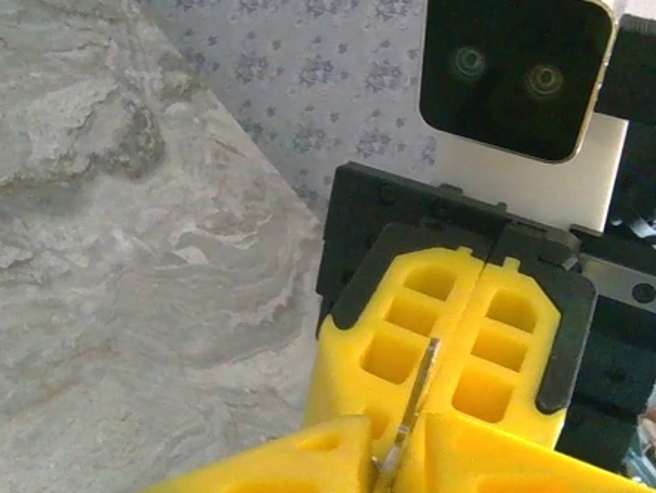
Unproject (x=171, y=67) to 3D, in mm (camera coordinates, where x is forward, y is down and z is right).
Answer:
(677, -204, -177)

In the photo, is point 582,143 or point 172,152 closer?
point 582,143

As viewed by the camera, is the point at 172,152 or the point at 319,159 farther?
the point at 319,159

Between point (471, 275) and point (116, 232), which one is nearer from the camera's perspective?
point (471, 275)

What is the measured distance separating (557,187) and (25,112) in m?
0.453

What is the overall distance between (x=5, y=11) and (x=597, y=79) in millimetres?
556

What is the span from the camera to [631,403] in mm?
152

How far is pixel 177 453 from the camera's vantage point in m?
0.417

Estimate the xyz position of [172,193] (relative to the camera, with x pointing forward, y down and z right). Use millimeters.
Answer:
(561, -50, -144)

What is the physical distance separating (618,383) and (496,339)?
0.060 meters

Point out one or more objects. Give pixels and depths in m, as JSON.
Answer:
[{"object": "key", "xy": [420, 397], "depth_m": 0.106}]

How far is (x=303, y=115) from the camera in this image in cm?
76.5

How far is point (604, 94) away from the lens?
128 mm

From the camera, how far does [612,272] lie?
151 millimetres

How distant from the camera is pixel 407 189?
15.8cm

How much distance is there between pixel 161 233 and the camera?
20.58 inches

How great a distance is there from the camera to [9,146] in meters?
0.454

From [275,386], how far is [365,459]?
18.02 inches
